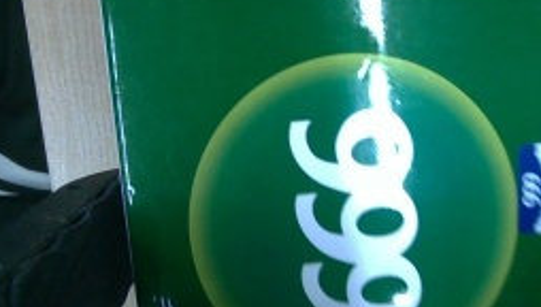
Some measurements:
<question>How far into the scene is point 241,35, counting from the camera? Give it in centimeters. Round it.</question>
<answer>7</answer>
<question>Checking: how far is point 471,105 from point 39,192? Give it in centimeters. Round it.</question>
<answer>29</answer>
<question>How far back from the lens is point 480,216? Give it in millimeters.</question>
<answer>74</answer>
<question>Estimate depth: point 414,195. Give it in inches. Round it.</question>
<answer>3</answer>
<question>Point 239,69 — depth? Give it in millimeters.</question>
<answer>74</answer>
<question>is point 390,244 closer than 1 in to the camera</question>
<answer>No</answer>
